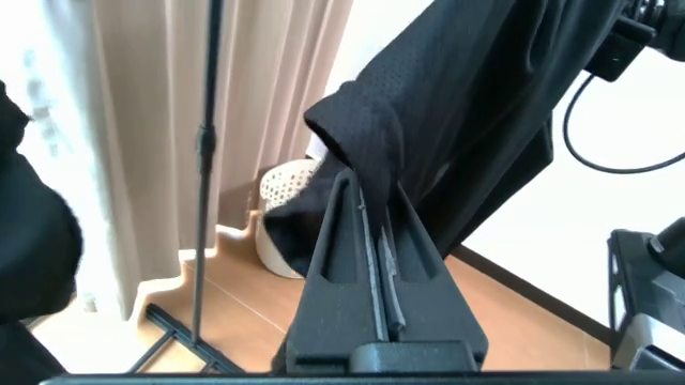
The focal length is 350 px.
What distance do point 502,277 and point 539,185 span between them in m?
0.50

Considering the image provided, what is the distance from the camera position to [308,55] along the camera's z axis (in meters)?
1.22

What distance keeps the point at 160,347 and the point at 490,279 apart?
1395mm

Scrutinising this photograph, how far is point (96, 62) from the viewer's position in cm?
52.6

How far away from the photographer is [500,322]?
1465mm

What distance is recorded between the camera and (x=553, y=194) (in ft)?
4.46

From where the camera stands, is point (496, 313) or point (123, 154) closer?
point (123, 154)

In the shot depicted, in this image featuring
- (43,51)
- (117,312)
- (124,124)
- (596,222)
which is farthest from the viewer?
(596,222)

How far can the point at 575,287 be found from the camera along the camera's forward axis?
58.74 inches

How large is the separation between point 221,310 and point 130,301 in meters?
0.29

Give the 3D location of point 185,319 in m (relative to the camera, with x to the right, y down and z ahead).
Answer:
(-0.503, 0.416, 1.133)

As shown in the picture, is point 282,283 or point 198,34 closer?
point 198,34

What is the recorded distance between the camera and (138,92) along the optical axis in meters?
0.70

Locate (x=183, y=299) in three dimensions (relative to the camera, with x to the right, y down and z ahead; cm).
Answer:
(-52.9, 36.6, 117.7)

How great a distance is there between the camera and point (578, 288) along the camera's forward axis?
1.49 m

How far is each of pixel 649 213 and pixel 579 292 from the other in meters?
0.45

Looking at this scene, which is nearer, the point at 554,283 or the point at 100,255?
the point at 100,255

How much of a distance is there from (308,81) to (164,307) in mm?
970

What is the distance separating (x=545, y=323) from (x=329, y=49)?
4.932 feet

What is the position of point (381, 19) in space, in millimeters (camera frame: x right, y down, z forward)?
(167, -681, 1360)

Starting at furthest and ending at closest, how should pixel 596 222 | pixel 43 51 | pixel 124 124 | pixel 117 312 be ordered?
1. pixel 596 222
2. pixel 117 312
3. pixel 124 124
4. pixel 43 51

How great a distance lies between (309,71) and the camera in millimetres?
1330

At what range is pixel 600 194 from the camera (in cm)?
127.9
